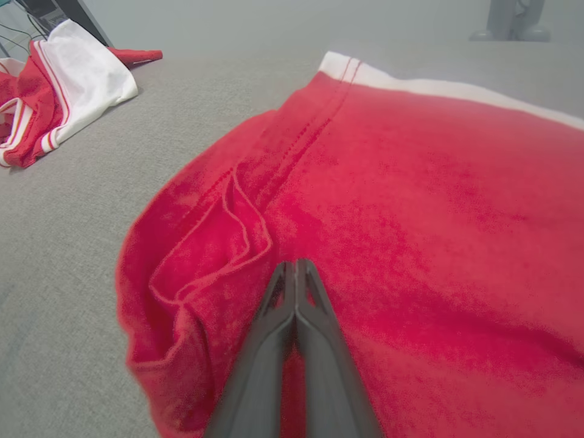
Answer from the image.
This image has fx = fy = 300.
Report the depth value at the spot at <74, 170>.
27.2 centimetres

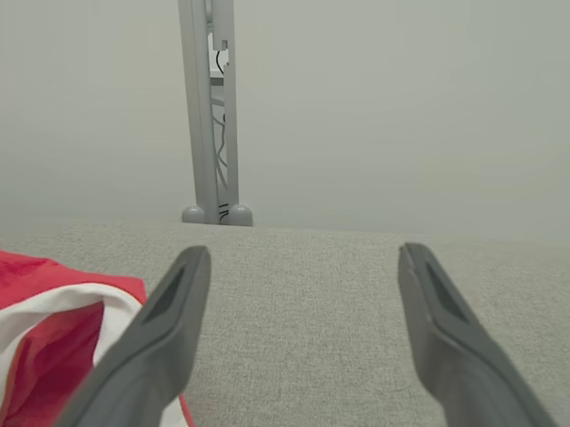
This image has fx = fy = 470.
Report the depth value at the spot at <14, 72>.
67.8 centimetres

